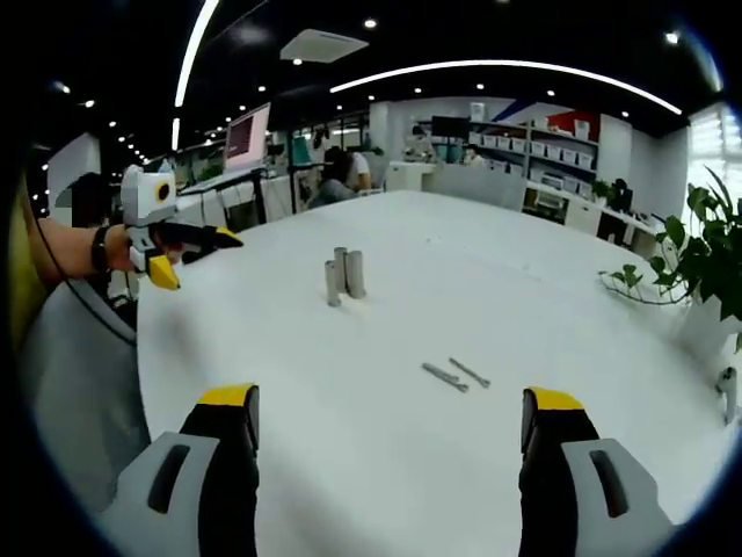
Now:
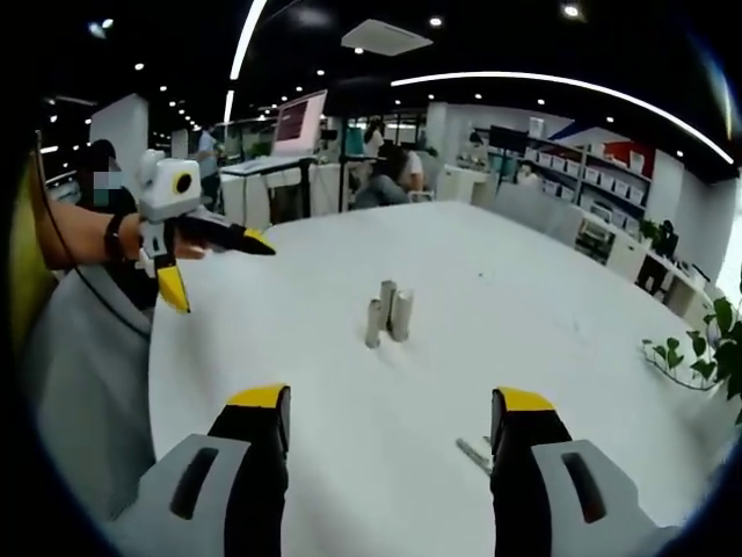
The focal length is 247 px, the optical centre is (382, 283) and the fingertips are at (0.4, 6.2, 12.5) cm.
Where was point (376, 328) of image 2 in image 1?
[335, 290]
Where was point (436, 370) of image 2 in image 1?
[394, 315]
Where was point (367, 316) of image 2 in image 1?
[325, 280]
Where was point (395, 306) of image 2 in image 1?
[348, 265]
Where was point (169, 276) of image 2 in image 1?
[161, 262]
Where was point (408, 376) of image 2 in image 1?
[369, 322]
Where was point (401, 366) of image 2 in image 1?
[362, 316]
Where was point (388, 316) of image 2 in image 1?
[345, 280]
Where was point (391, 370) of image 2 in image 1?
[353, 320]
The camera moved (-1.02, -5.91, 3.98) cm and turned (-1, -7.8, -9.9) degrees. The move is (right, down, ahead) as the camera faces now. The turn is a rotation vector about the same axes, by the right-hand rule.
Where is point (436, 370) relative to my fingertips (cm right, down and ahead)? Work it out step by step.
Same point in image 1: (394, 315)
Lens distortion: too large to triangulate
Depth ≈ 26.4 cm
Right of the camera ≈ 6.2 cm
Down from the camera ≈ 9.9 cm
Offset = (right, down, depth) - fingertips = (6.2, 9.9, 26.4) - (0.4, 6.2, 12.5) = (5.8, 3.7, 13.9) cm
Between the fingers? no
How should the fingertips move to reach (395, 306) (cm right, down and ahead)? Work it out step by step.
Same point in image 1: (348, 265)
Lens distortion: small
With the camera's turn undone = (348, 265) rotated by (1, 7.8, 9.9) degrees = (386, 258)
Disparity in y = 258 - 306 = -48 px
Pixels from centre = 258 - 283 = -25 px
Depth = (focal length × move down - pixels from centre × move ahead) / disparity = (247 × (-5.91) - (-25) × 3.98) / (-48) = (-1459.77 - (-99.5)) / (-48) = -1360.27 / (-48) = 28.3 cm
Right of the camera = (x - centre x) × depth / focal length = (395 - 382) × 28.3 / 247 = 1.5 cm
Down from the camera = (y - centre y) × depth / focal length = (306 - 283) × 28.3 / 247 = 2.6 cm
Offset = (right, down, depth) - fingertips = (1.5, 2.6, 28.3) - (0.4, 6.2, 12.5) = (1.1, -3.6, 15.8) cm
Between the fingers? no
